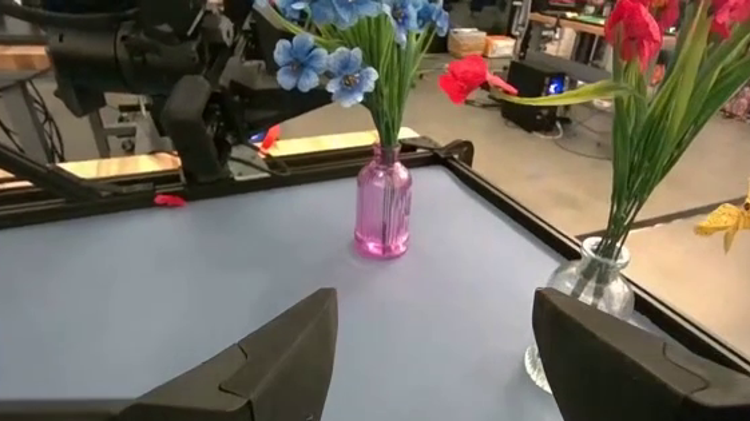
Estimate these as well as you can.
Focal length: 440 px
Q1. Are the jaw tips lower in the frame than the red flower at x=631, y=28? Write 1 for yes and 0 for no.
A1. 1

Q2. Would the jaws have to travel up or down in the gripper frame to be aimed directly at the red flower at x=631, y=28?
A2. up

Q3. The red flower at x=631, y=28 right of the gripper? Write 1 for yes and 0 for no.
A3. 1

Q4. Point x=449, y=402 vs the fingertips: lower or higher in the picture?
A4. lower

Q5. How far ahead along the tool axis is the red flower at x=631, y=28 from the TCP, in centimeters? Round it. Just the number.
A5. 10

